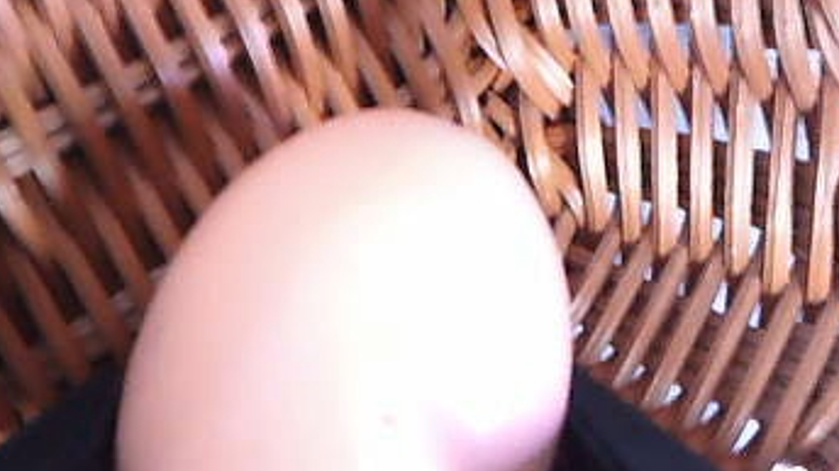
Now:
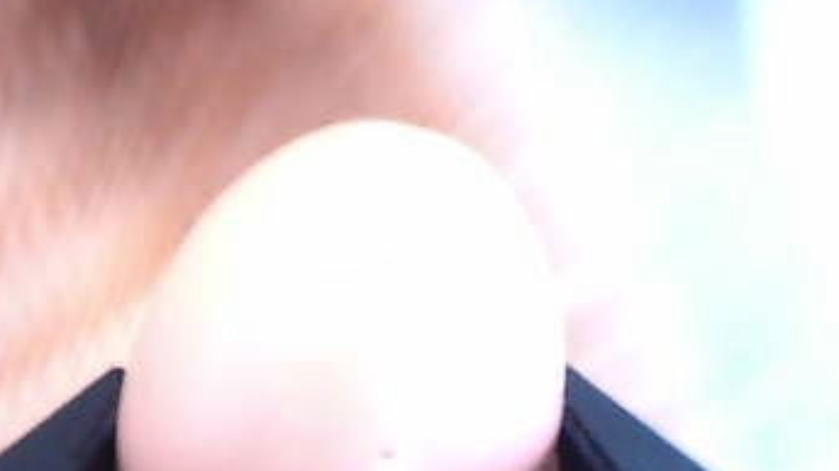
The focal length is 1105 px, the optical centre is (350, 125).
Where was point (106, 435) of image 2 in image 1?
on the gripper
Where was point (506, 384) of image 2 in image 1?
moved
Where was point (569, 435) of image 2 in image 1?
on the gripper
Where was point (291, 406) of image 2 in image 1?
moved
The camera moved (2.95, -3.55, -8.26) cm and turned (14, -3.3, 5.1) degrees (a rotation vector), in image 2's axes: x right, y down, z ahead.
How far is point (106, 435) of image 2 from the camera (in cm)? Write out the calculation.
Same point in image 1: it moves with the camera, so can't triangulate
Depth by eye ≈ 10.7 cm
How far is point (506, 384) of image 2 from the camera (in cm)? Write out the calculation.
Same point in image 1: it moved, so can't triangulate
Depth by eye ≈ 9.5 cm
